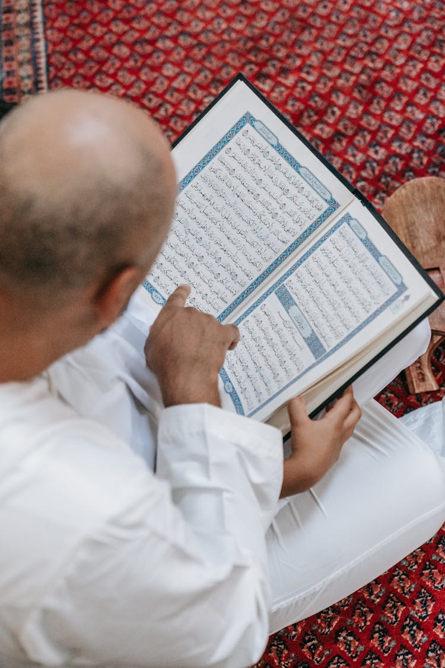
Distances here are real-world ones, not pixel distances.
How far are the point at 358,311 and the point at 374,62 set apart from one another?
1218 millimetres

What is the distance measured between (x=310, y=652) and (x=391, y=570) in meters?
0.24

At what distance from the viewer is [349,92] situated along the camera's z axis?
1.67m

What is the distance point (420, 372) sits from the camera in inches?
52.9

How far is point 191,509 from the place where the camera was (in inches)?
25.3

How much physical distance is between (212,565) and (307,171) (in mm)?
560

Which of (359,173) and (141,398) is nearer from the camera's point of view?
(141,398)

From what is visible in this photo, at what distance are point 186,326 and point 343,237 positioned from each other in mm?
256

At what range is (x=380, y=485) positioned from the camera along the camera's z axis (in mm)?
914

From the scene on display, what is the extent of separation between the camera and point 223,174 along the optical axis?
913 mm

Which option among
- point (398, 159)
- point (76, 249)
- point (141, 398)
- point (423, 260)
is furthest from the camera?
point (398, 159)

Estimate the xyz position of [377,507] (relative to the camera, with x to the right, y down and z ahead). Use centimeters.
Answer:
(24, 27, 90)

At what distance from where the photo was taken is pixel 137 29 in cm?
187

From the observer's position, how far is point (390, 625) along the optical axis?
118 centimetres

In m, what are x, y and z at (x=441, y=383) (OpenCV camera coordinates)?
(0.52, 0.12, 1.36)

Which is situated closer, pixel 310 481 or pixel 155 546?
pixel 155 546

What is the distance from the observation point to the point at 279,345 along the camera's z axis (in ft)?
2.80

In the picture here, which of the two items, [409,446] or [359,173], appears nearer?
[409,446]

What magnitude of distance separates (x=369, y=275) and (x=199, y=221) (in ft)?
0.98

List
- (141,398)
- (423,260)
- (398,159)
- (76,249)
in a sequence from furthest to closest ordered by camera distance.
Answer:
1. (398,159)
2. (423,260)
3. (141,398)
4. (76,249)

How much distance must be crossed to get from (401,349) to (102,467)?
1.87 feet

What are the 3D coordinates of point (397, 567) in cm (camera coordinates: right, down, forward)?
(37, 49, 122)

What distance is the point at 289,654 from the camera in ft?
3.88
